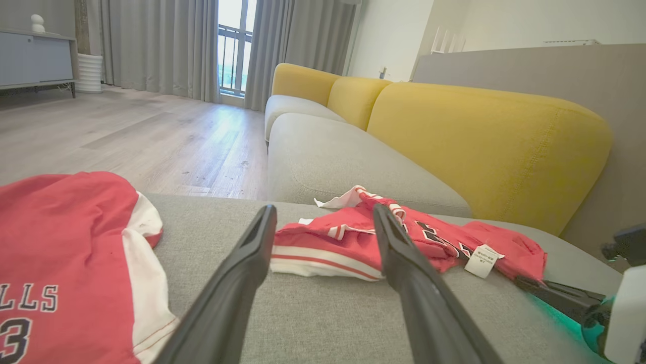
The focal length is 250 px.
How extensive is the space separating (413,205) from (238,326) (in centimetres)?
62.9

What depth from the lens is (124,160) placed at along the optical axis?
121.5 centimetres

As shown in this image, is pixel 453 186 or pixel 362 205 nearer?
pixel 362 205

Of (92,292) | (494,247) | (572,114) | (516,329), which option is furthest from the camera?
(572,114)

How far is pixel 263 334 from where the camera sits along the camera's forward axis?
0.18m

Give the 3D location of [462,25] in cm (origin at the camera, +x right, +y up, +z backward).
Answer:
(96.3, 116.5, -166.3)

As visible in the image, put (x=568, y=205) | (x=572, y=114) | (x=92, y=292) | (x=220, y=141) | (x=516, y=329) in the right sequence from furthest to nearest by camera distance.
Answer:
(x=220, y=141), (x=568, y=205), (x=572, y=114), (x=516, y=329), (x=92, y=292)

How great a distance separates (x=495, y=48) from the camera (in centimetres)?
140.8

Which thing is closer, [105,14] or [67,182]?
[67,182]

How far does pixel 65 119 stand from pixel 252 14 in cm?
248.5

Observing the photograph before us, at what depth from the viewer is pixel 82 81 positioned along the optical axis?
2215 millimetres

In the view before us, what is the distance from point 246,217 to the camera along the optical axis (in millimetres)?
331

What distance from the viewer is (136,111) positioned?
2.08 meters

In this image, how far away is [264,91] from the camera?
3325 millimetres

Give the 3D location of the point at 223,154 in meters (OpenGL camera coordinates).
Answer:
(-0.647, 0.249, -1.587)

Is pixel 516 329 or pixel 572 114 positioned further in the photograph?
pixel 572 114

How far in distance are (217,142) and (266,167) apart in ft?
1.69

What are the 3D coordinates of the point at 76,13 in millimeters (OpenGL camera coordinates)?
(-2283, 1658, -2097)

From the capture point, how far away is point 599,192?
69.4 centimetres

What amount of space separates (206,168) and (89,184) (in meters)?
1.16

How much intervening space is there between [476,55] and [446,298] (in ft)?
5.09

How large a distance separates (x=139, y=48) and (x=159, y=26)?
0.36 meters

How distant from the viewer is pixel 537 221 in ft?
2.32
